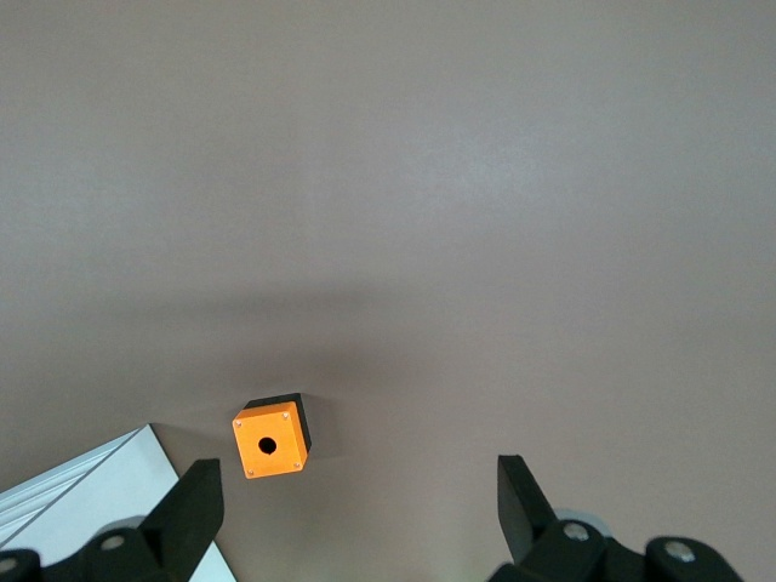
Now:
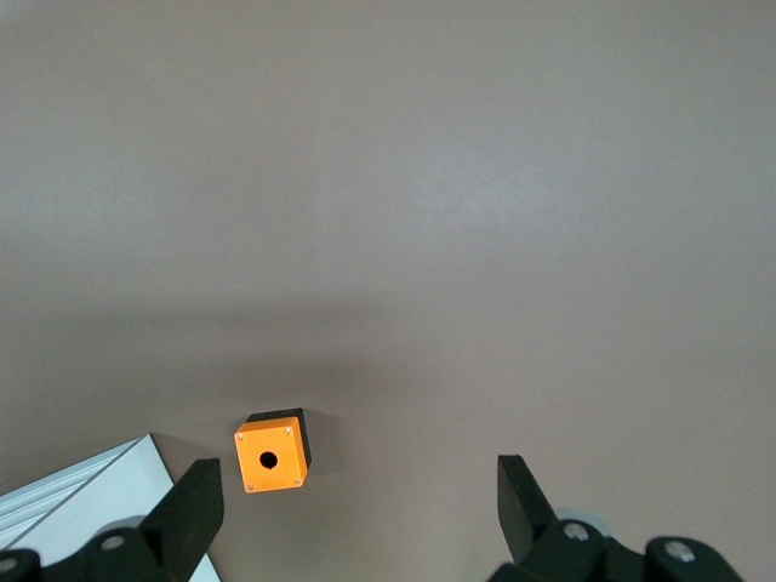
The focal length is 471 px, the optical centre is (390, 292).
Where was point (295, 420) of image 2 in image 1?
[292, 405]
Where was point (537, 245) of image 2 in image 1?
[531, 219]
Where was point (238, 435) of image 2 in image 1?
[236, 422]
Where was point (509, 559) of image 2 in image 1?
on the gripper
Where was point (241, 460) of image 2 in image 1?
[241, 446]
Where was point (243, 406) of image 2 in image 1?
[240, 393]
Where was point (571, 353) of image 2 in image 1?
[569, 327]
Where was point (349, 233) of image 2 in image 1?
[339, 214]
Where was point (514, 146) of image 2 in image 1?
[504, 118]
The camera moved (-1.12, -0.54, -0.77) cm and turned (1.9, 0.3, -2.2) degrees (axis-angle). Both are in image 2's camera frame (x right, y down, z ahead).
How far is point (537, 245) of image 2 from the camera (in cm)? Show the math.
Same point in image 1: (531, 219)
Lens distortion: small
Corrected for the turn = (531, 219) rotated by (-1.9, -0.3, 2.2) degrees = (530, 240)
Parallax in x = 530 - 537 = -7 px, too small to triangulate
Depth by eye: about 58.8 cm
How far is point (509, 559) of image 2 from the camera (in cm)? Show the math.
Same point in image 1: it moves with the camera, so can't triangulate
Depth by eye: about 63.9 cm
